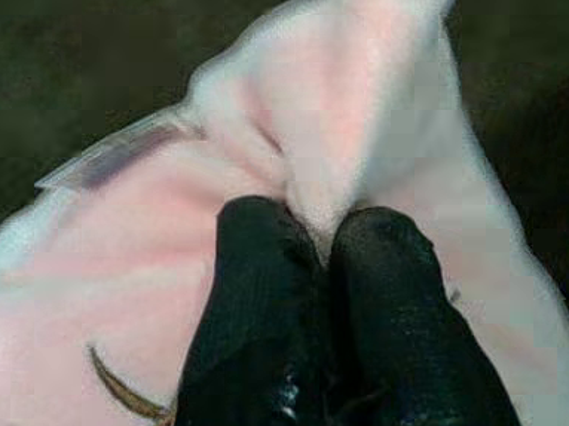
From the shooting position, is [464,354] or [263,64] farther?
[263,64]

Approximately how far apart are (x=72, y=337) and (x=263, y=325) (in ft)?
0.192

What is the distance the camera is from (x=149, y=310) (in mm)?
110

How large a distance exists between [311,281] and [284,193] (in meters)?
0.031

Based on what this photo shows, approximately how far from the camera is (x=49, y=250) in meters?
0.119

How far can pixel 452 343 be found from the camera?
65 mm

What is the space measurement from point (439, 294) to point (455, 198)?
0.048 m

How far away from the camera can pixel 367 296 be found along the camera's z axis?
71mm

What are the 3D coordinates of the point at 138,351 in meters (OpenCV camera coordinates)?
(-0.025, 0.024, 0.107)

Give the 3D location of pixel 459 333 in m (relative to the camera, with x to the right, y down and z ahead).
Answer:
(0.019, 0.013, 0.067)

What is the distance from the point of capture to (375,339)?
0.066 m

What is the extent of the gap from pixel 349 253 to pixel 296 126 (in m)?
0.027

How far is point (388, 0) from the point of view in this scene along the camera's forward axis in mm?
92

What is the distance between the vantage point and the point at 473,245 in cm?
11.9

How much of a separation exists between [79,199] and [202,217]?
0.028 metres

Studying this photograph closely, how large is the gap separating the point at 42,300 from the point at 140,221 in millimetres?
23

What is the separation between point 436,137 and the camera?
10.9 centimetres

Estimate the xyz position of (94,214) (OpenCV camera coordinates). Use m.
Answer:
(-0.038, 0.000, 0.119)

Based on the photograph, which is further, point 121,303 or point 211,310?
point 121,303

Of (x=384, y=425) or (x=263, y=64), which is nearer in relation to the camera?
(x=384, y=425)

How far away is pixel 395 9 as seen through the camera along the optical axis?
91mm
